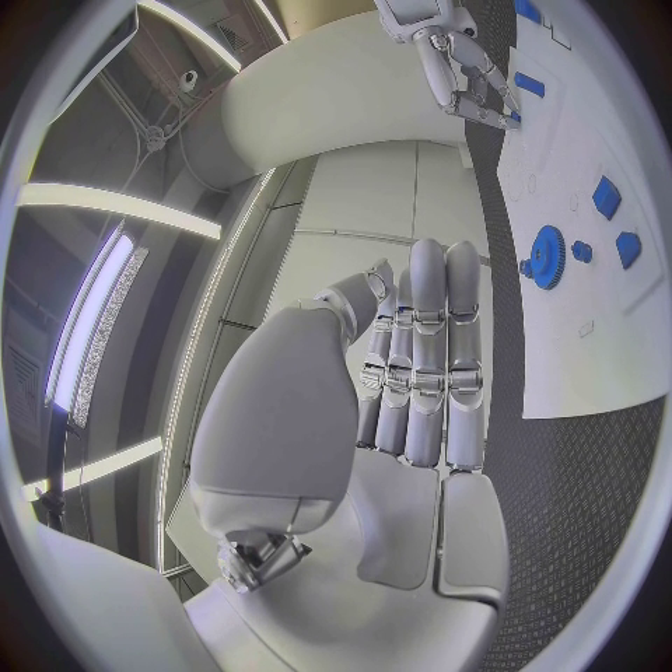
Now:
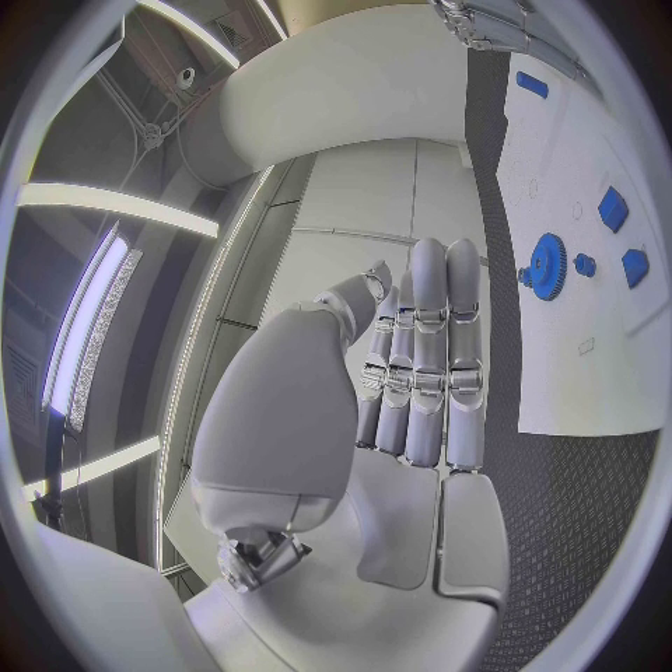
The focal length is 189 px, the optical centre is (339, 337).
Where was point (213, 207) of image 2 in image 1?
[215, 209]
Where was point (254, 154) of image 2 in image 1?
[255, 157]
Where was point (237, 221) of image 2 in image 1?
[239, 223]
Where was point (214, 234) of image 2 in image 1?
[217, 235]
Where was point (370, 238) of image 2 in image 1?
[372, 239]
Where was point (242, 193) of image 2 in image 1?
[244, 196]
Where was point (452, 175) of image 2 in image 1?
[453, 176]
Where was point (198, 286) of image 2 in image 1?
[200, 287]
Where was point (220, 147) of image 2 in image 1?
[222, 150]
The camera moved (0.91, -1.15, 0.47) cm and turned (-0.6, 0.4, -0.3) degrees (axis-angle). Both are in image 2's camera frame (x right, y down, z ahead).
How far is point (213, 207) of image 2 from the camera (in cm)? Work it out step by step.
Same point in image 1: (215, 209)
Lens distortion: too large to triangulate
Estimated depth ~ 151.4 cm
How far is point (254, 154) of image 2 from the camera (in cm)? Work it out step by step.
Same point in image 1: (255, 157)
Lens distortion: too large to triangulate
Estimated depth ~ 120.3 cm
